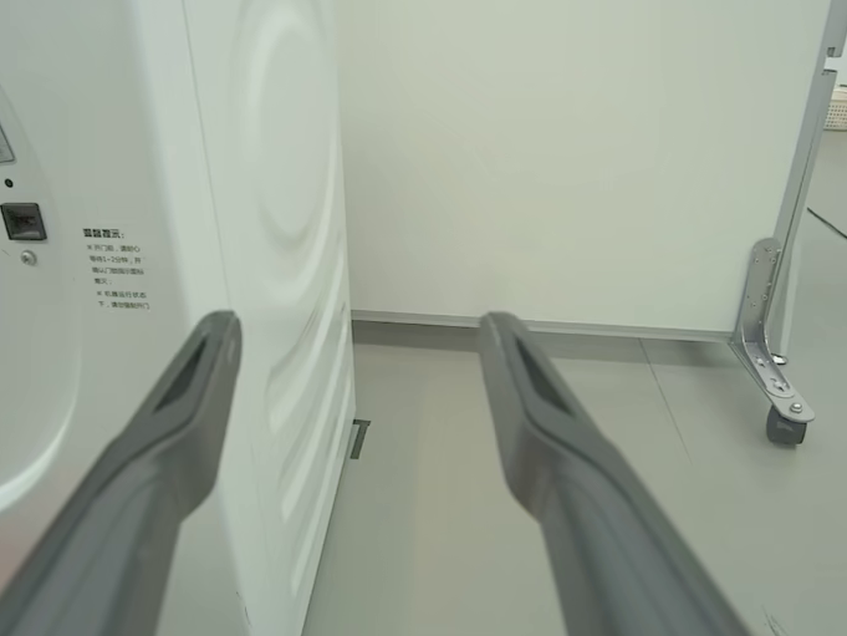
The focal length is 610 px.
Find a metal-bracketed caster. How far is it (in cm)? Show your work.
Position in the image: (791, 413)
Edges: (750, 261), (785, 445)
Size in pixels = sqrt((785 - 750)^2 + (445 - 261)^2) = 187 px
True size: about 26.0 cm
Distance = focal length * true size / size in pixels = 610 * 26.0 / 187 = 84.8 cm
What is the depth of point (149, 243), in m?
0.307
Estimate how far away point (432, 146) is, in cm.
88.4
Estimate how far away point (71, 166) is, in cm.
29.6
